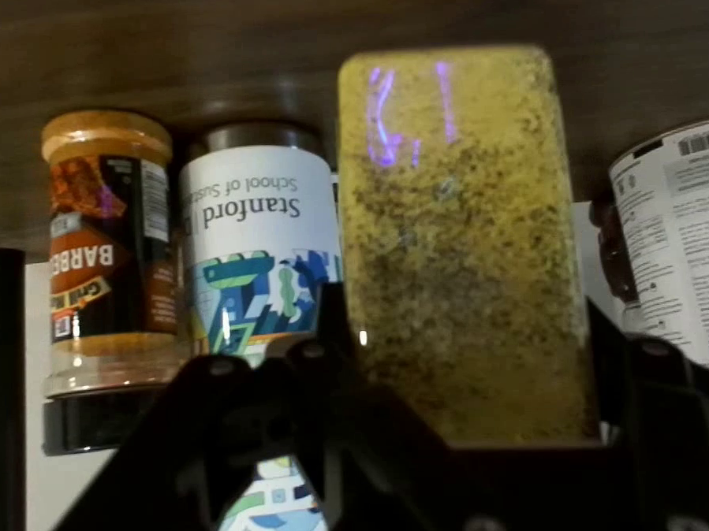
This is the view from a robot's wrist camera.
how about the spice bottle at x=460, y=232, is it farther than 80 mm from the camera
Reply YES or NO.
YES
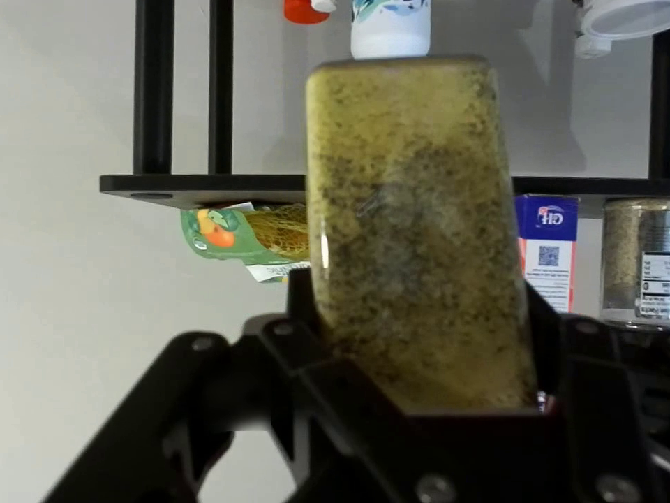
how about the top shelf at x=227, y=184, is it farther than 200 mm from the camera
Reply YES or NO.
YES
